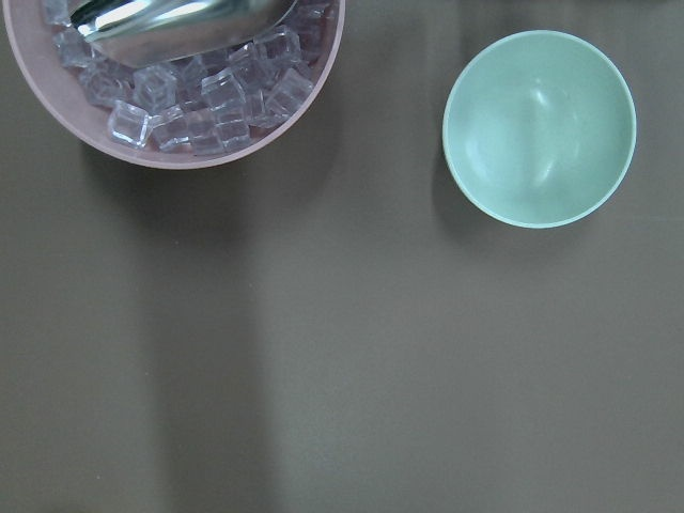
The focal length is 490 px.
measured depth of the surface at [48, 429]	39.4 centimetres
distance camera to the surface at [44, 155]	38.3 centimetres
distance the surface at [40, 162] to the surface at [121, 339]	15.1 centimetres
